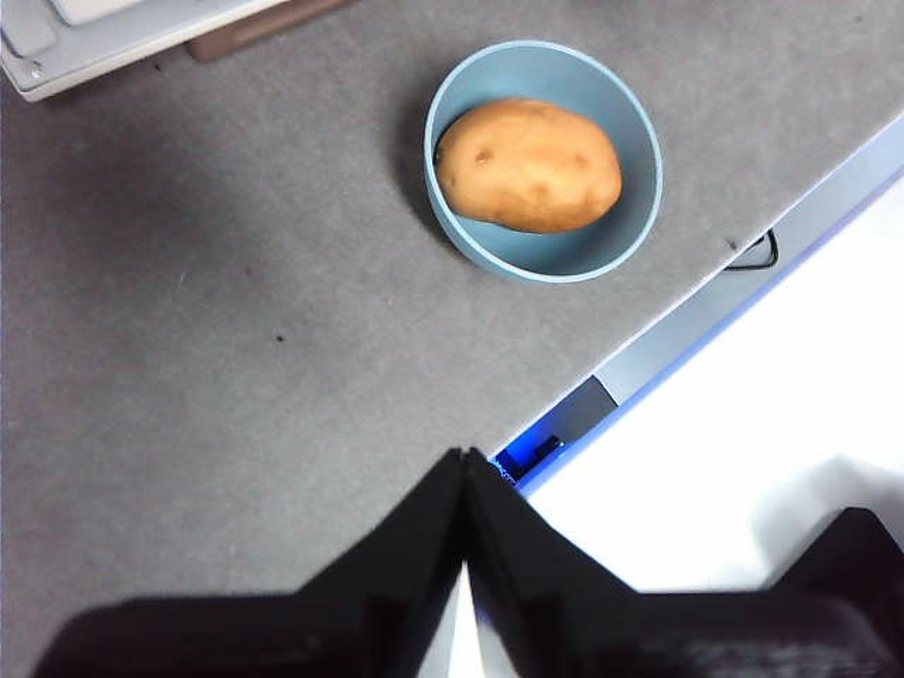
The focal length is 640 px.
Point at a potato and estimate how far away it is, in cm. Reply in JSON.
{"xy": [523, 163], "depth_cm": 29.6}
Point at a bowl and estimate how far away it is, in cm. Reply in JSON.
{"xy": [534, 69], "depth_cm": 32.2}
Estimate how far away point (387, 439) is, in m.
0.318
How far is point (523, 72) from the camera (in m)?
0.322
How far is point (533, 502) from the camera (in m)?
0.331
